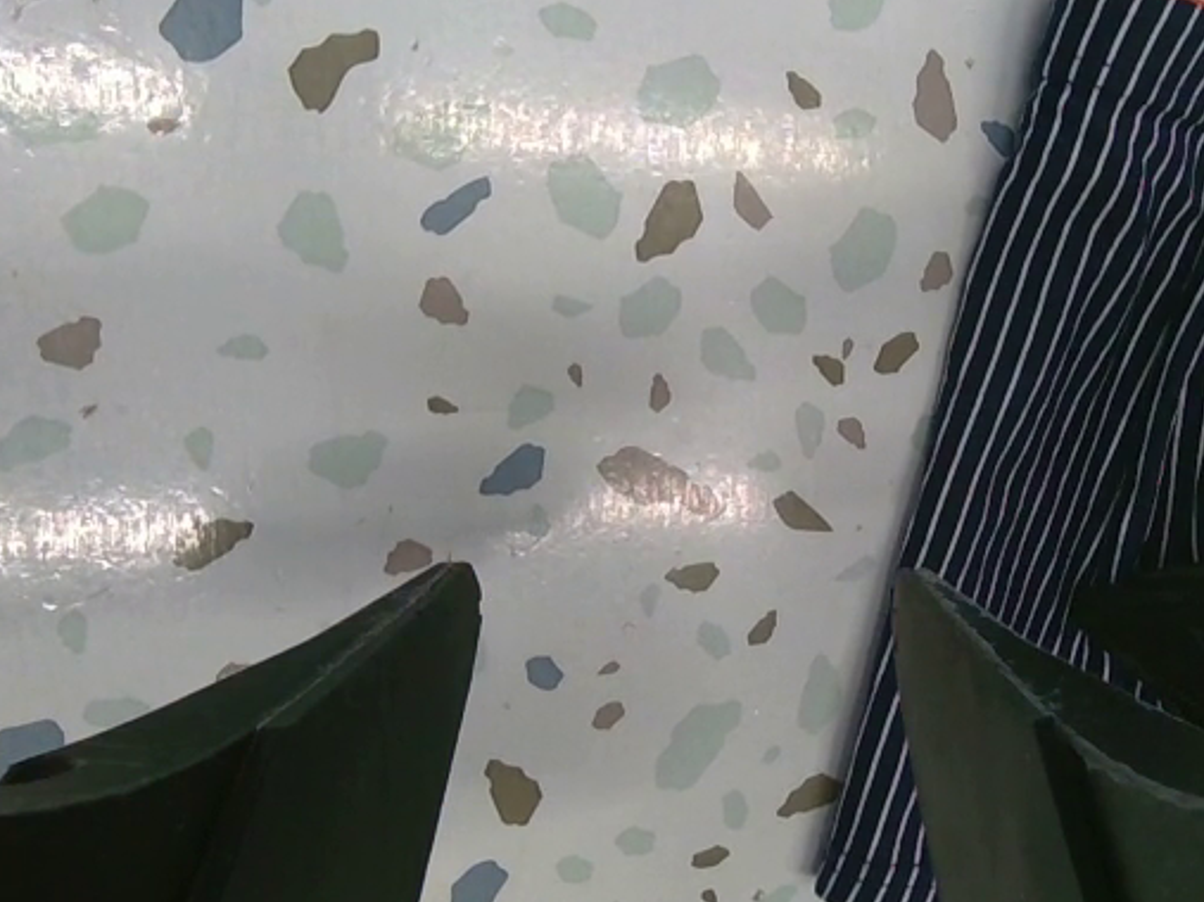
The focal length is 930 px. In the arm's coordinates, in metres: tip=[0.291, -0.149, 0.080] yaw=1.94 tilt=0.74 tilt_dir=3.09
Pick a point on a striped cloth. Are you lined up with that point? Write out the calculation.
Striped cloth: pixel (1181, 112)
Where the gripper would land if lowered straight down: (588, 491)
Offset right in the picture: about 0.153 m
Offset up in the picture: about 0.091 m
Picture right, in the arm's axes = (cos(yaw), sin(yaw)) = (cos(1.94), sin(1.94)) = (-0.361, 0.933)
Picture up, in the arm's axes = (-sin(yaw), cos(yaw)) = (-0.933, -0.361)
Move = offset right * picture right + offset up * picture up = 0.153 * (-0.361, 0.933) + 0.091 * (-0.933, -0.361) = (-0.140, 0.110) m
Goal = tip + move = (0.291, -0.149) + (-0.140, 0.110) = (0.151, -0.039) m
Length of the move = sqrt((-0.140)^2 + 0.110^2) = 0.178 m
Lined up (within 0.02 m)? 0.178 >= 0.02, so no
